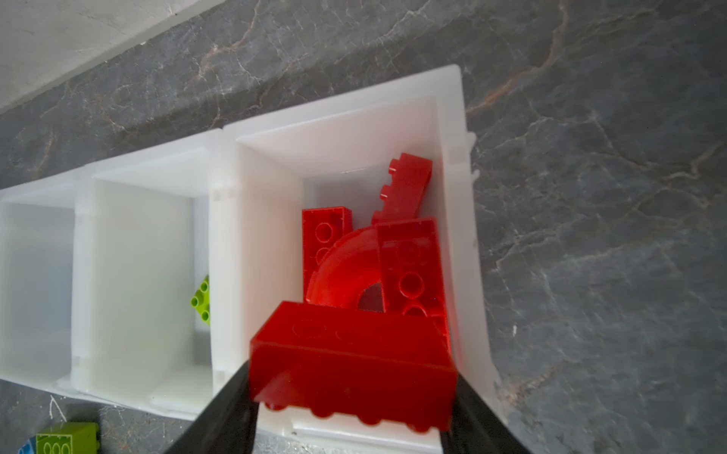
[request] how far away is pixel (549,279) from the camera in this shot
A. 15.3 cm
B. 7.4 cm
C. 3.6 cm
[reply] A.
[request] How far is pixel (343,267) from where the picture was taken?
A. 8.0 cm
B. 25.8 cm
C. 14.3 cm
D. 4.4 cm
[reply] C.
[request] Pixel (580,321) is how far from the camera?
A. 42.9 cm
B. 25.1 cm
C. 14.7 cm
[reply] C.
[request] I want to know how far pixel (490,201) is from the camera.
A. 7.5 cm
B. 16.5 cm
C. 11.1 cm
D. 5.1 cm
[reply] B.
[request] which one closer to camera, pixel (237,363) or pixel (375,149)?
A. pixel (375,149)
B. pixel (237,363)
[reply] B.
